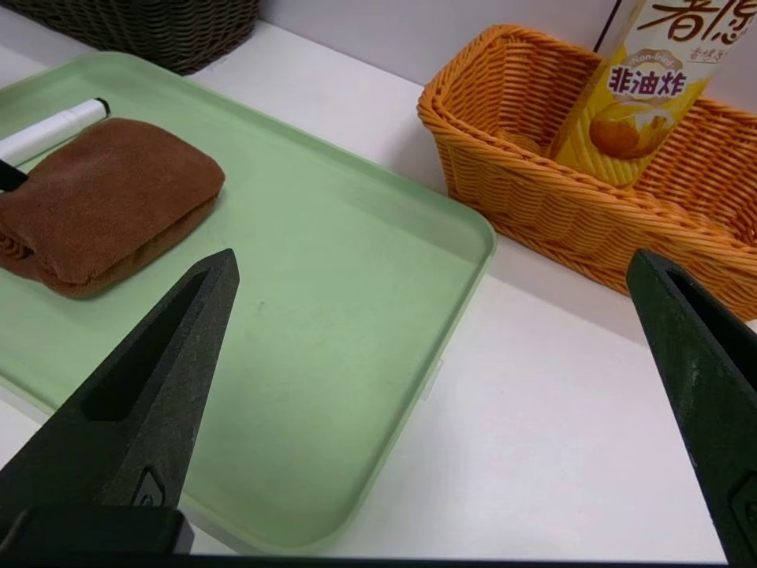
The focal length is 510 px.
Input: How far is the food located at 682,32 from where the picture was taken?
Output: 11 inches.
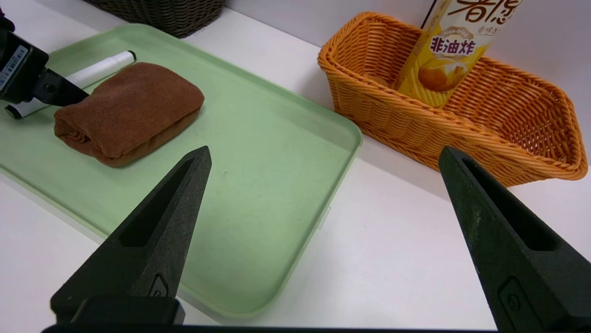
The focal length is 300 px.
Input: How far is the food located at 467,21 from where the picture was taken?
Output: 11 inches.
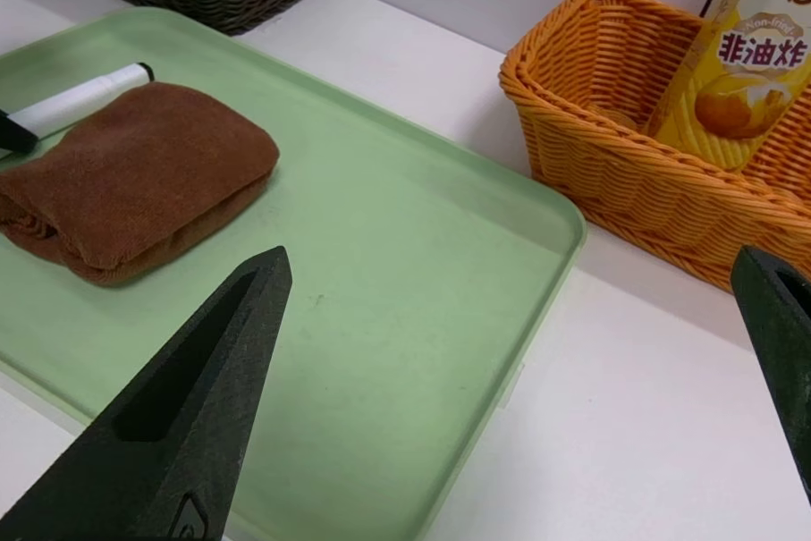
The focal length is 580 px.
Input: How far is the brown towel from where the picture was taken?
Output: 11 inches.
